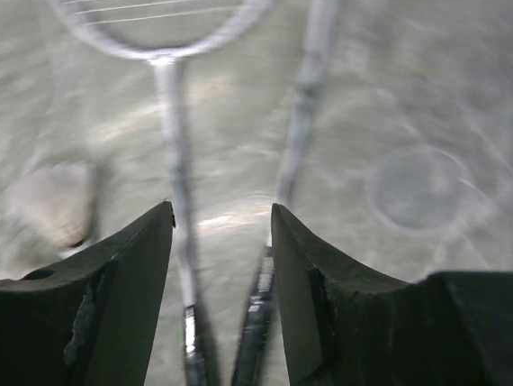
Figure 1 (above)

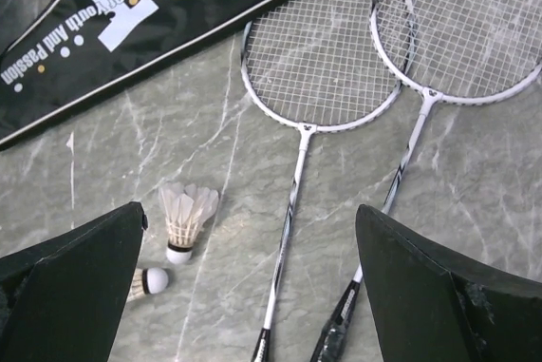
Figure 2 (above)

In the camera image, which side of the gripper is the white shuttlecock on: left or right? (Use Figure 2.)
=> Left.
